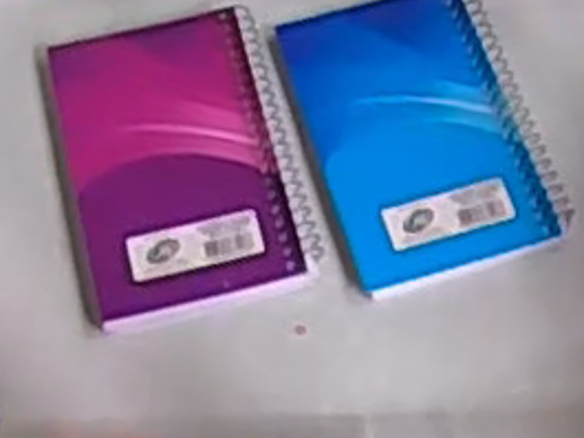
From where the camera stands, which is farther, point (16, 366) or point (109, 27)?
point (109, 27)

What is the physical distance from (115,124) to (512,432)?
0.205 meters

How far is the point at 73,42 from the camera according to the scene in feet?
2.025

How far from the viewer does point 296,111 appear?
0.589 metres

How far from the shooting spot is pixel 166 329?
54.9 centimetres

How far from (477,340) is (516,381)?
0.023 metres

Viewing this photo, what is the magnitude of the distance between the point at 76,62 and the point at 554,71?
200 millimetres

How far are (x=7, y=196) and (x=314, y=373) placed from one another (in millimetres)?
144

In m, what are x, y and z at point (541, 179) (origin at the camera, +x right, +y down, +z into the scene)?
(0.100, -0.016, 0.569)

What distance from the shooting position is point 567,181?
0.569 m

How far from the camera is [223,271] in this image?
1.828 ft

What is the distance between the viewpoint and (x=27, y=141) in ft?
1.952

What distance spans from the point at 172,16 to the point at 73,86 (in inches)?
2.08

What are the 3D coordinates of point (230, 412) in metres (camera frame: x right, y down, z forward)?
(-0.023, 0.071, 0.527)

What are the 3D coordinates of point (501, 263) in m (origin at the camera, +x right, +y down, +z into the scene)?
(0.082, 0.017, 0.556)

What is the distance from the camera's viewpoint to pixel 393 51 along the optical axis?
0.603 meters

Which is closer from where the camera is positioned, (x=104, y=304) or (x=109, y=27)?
(x=104, y=304)

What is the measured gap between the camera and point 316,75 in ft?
1.964

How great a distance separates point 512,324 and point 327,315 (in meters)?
0.072

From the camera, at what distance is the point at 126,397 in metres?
0.533
